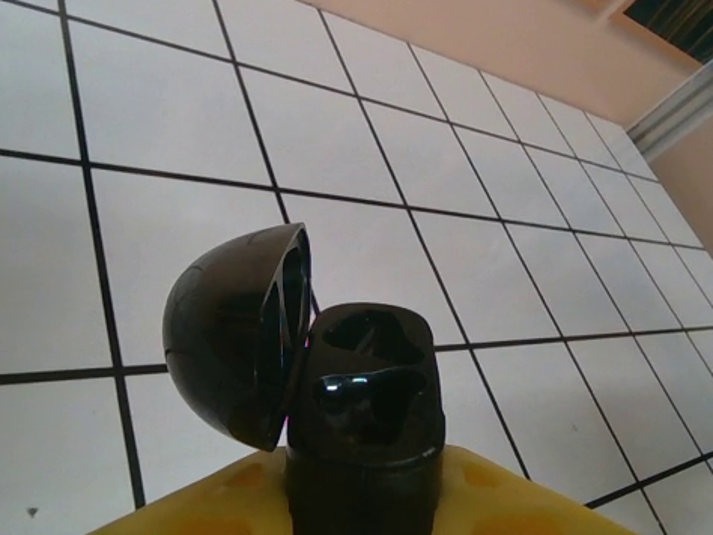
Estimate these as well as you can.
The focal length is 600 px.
What's the depth to the open black case located at (364, 460)? [m] A rough figure will do. Return JSON. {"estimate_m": 0.07}
depth of pixel (333, 517)
[m] A rough figure will do. Return JSON. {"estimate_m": 0.07}
What's nearer the camera in this picture, pixel (579, 68) or pixel (200, 298)? Return JSON. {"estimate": "pixel (200, 298)"}
How far does pixel (333, 517) sit from the open black case located at (364, 460)? [m] A rough figure will do. Return JSON. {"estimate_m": 0.01}
